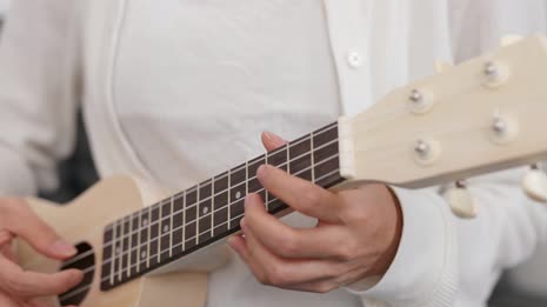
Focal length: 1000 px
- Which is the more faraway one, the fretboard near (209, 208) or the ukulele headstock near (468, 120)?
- It's the fretboard.
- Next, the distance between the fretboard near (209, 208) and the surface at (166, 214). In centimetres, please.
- Roughly 5.6 cm in a straight line.
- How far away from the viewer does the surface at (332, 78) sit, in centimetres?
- 68.1 cm or so.
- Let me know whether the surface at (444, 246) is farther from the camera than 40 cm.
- yes
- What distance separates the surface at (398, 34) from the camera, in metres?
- I'd say 0.667 m.
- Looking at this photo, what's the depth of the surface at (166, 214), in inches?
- Close to 27.1 in.
